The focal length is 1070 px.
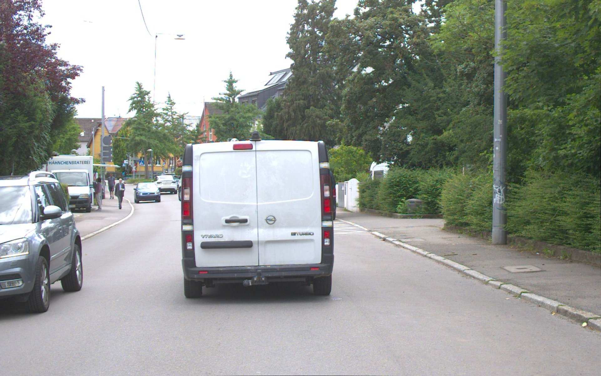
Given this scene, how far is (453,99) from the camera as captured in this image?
135 ft

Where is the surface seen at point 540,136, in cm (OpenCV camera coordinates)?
(538, -105, 2385)

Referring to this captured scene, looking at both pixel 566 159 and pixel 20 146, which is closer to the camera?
pixel 566 159

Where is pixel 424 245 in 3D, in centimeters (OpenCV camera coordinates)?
(288, 140, 2450)

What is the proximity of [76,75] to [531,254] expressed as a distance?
16585mm

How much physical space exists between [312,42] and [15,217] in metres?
59.3

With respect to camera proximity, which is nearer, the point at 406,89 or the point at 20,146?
the point at 20,146

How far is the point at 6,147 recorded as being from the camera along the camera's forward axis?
25.4 m

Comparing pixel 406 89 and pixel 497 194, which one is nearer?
pixel 497 194

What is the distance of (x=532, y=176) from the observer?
949 inches

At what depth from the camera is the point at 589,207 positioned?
59.2 feet

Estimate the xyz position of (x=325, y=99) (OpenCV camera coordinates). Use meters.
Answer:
(1.88, -5.76, 73.91)

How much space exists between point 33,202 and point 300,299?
3.75 metres

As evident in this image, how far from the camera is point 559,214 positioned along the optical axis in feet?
64.8

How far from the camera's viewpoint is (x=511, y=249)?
21736 millimetres

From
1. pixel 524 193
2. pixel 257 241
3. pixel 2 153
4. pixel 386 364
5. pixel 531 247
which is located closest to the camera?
pixel 386 364

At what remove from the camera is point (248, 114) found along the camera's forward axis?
70610mm

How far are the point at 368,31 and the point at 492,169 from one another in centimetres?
1602

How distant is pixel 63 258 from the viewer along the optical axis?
42.8ft

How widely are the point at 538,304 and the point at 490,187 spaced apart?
14243 mm

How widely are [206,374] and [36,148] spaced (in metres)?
21.7

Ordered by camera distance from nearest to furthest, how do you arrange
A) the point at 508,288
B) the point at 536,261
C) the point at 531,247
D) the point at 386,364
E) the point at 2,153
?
the point at 386,364, the point at 508,288, the point at 536,261, the point at 531,247, the point at 2,153

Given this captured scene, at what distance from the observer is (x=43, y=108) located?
27545 mm
